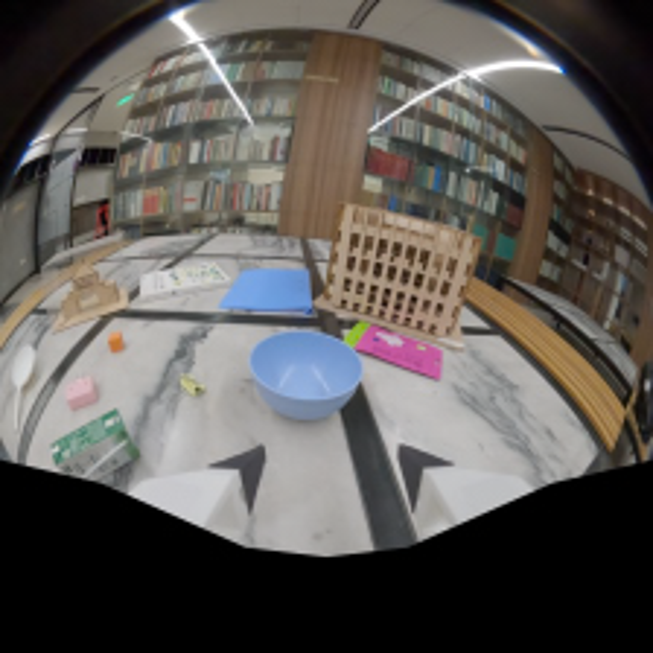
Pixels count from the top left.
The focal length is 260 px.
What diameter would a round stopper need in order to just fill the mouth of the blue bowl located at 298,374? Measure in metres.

0.14m

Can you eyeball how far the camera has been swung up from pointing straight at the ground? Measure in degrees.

62°

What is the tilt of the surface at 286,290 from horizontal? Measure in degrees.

5°

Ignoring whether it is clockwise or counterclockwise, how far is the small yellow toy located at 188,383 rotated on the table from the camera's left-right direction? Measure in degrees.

26°

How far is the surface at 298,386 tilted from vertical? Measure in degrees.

77°

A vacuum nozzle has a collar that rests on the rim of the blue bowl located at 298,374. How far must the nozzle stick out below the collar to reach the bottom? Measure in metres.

0.06m

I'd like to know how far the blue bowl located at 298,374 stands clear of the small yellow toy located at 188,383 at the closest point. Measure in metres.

0.08m

